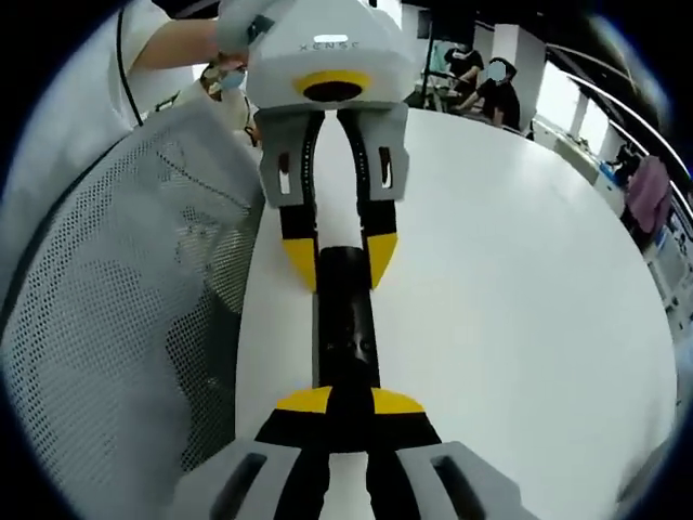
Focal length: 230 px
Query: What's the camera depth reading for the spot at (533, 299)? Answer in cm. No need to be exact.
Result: 18
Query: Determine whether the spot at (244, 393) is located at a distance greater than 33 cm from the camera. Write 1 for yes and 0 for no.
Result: 0
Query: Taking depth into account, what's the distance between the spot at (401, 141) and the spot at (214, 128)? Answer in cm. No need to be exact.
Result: 22
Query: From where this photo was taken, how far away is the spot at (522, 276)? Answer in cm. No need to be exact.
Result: 19
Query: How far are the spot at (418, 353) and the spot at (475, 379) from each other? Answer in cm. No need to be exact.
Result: 5
